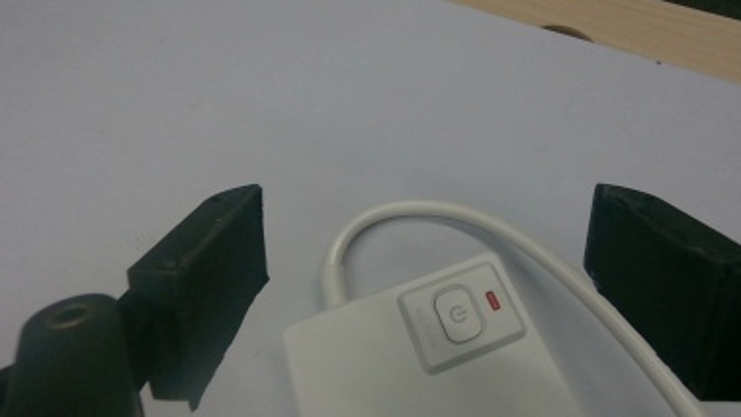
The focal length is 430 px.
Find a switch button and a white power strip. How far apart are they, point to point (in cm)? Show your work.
Switch button: at (458, 312), depth ≈ 14.7 cm
White power strip: at (429, 349), depth ≈ 14.1 cm
Difference in the image plane ≈ 1.5 cm
Depth difference = 14.7 − 14.1 = 0.6 cm
Distance = √(difference in the image plane² + depth difference²) = √(1.5² + 0.6²) = 1.6 cm
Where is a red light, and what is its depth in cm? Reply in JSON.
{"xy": [489, 294], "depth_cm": 15.0}
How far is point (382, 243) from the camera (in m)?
0.189
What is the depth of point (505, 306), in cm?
14.8
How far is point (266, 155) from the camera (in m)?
0.217
